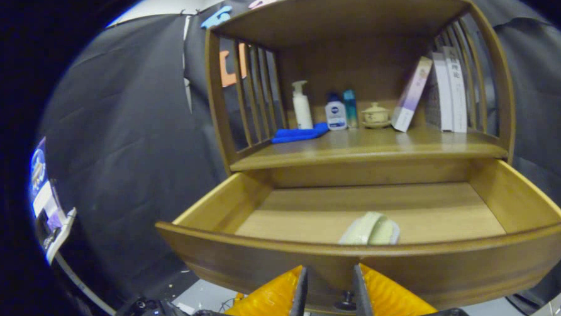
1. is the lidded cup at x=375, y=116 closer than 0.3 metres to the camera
no
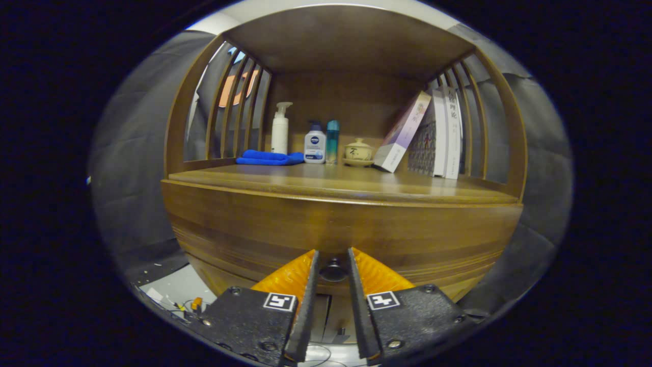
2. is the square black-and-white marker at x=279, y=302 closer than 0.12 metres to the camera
yes
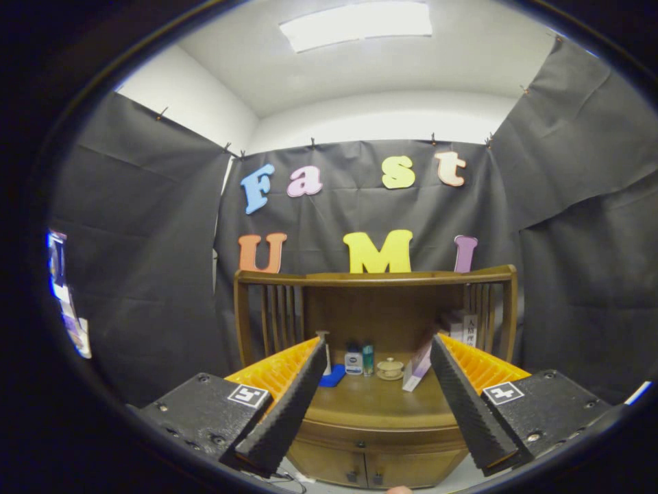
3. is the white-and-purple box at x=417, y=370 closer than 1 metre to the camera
yes
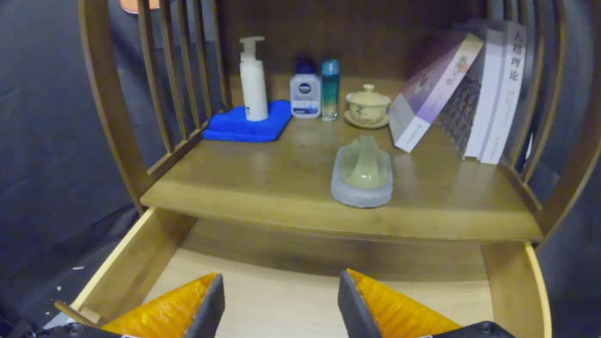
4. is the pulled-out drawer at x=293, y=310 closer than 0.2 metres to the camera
no
